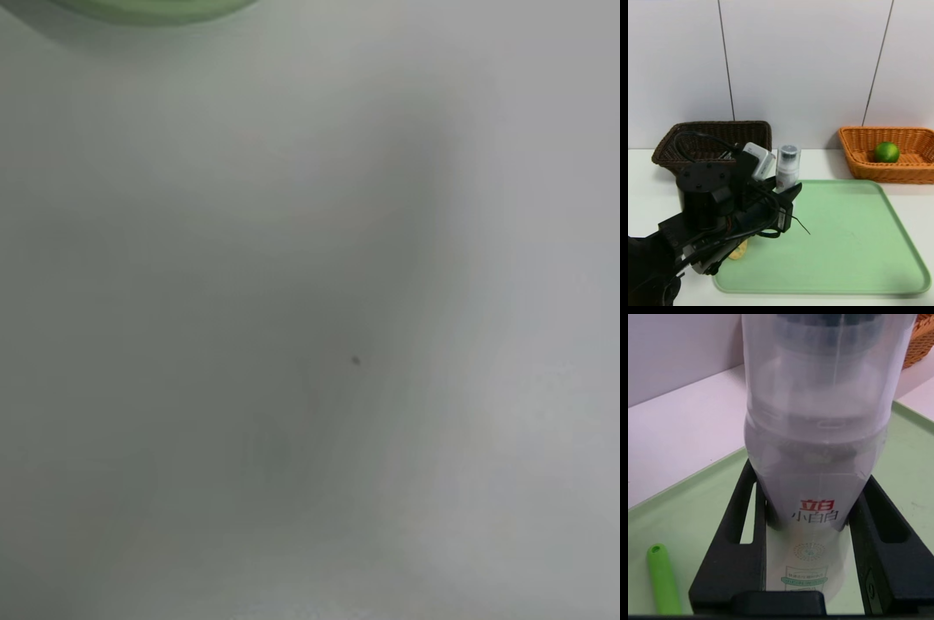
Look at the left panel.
<question>The surface at (438, 159) — depth?</question>
<answer>Roughly 20.8 cm.</answer>
<question>The worktop at (180, 431) — depth?</question>
<answer>Roughly 19.0 cm.</answer>
<question>The surface at (107, 76) — depth?</question>
<answer>Roughly 19.4 cm.</answer>
<question>The surface at (419, 522) — depth?</question>
<answer>Roughly 19.9 cm.</answer>
